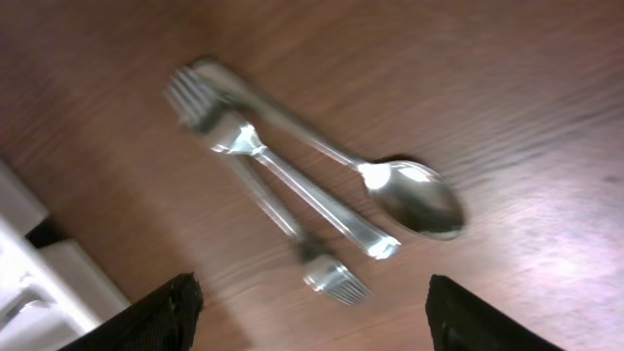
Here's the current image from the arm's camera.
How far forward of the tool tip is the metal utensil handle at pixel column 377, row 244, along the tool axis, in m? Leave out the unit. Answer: 0.113
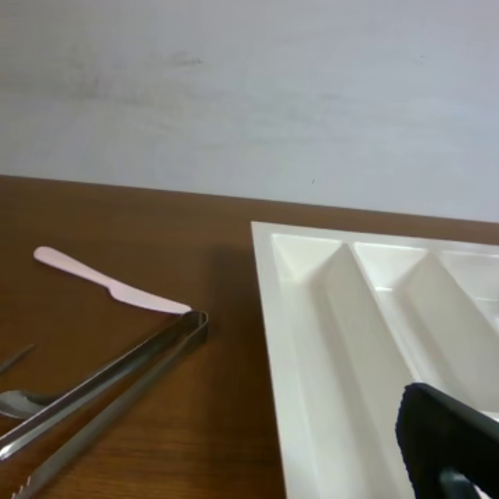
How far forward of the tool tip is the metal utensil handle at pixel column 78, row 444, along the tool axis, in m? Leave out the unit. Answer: 0.120
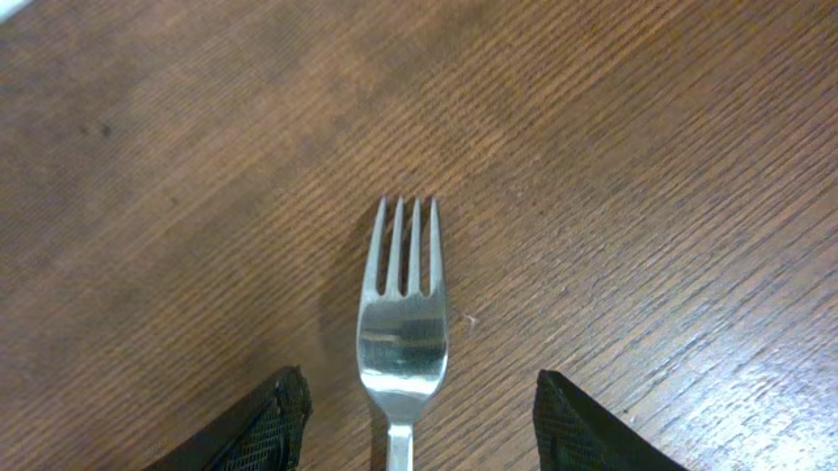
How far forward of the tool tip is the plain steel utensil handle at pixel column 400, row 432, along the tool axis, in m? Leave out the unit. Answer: 0.023
